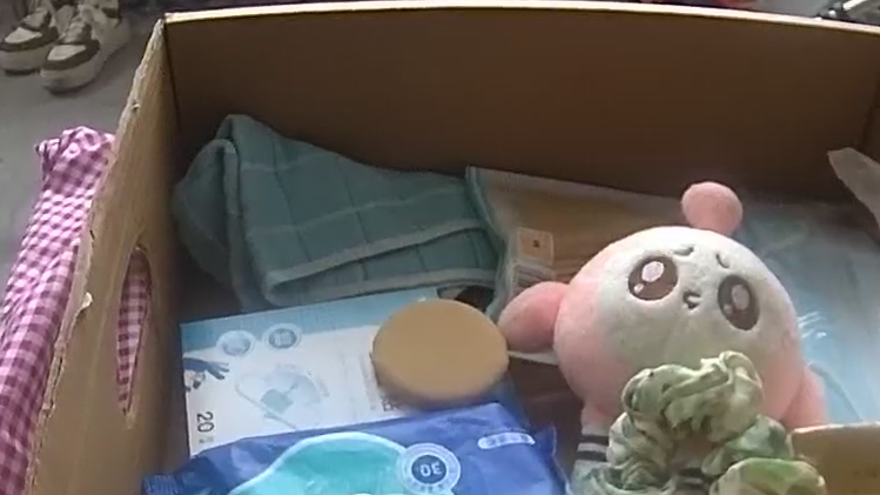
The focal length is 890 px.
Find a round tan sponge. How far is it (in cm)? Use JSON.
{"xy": [440, 356], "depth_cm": 34.0}
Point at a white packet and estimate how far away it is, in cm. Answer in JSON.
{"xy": [273, 374], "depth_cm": 34.2}
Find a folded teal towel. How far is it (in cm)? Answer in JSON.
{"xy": [326, 227], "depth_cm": 38.6}
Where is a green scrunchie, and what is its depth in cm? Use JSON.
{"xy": [702, 456], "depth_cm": 28.0}
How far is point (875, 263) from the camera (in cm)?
39.0
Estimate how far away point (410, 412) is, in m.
0.33
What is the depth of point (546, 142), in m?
0.42
